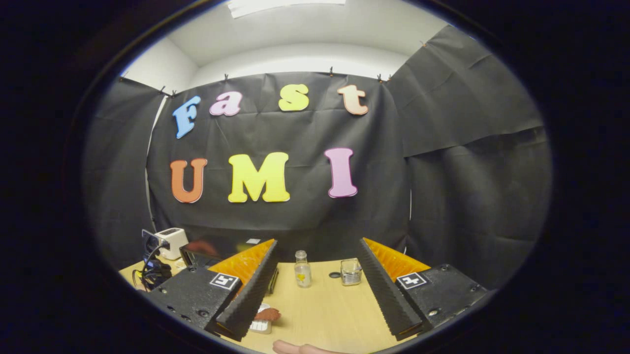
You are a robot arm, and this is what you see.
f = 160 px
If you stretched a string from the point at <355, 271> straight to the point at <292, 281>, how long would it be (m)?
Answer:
0.265 m
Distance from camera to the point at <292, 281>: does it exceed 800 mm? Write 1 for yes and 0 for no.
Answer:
0
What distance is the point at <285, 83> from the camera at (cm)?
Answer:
90.7 cm
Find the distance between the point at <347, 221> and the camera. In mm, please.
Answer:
818 mm
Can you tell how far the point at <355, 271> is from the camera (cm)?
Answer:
48.2 cm
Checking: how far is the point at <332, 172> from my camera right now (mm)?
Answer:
843 mm
